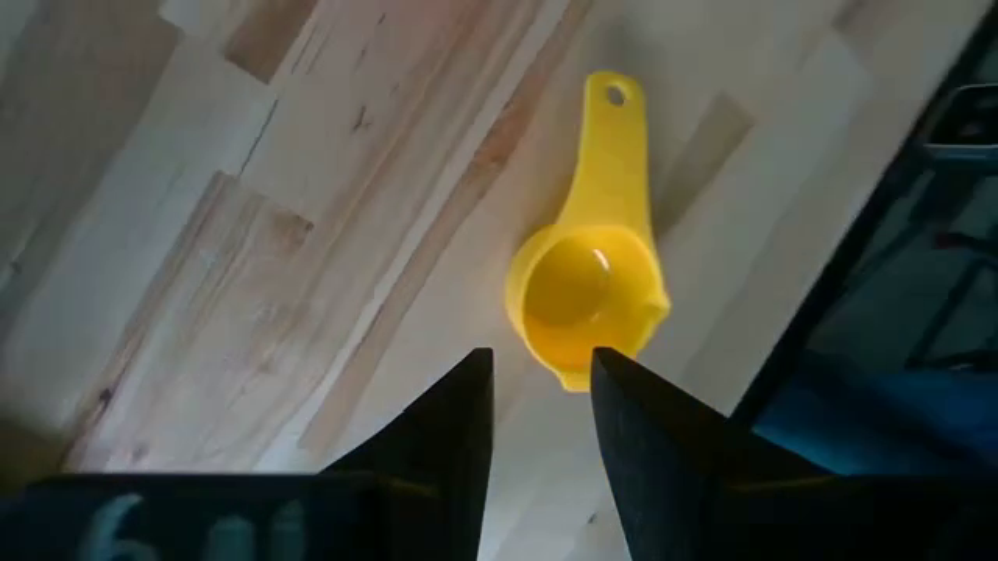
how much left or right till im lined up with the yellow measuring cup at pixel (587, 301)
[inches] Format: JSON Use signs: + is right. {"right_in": 1.3}
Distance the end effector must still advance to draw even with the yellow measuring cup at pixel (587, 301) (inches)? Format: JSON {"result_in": 6.0}
